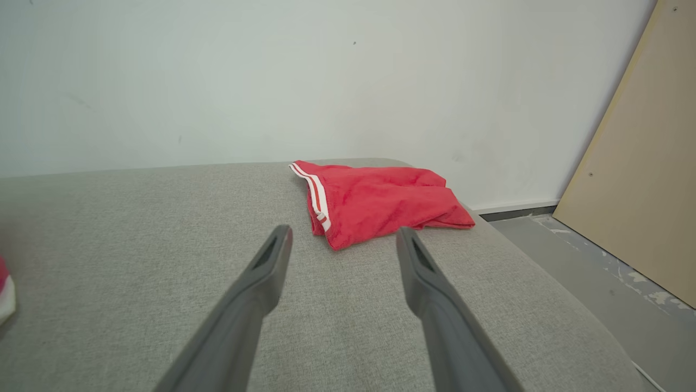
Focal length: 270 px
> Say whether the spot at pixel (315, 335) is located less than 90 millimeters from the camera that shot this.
No
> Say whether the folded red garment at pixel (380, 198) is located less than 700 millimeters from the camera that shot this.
Yes
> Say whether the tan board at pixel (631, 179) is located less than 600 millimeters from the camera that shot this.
No
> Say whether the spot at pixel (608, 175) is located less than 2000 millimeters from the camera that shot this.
Yes
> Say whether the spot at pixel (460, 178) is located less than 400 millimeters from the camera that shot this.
No
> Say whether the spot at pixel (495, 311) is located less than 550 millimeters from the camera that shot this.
Yes
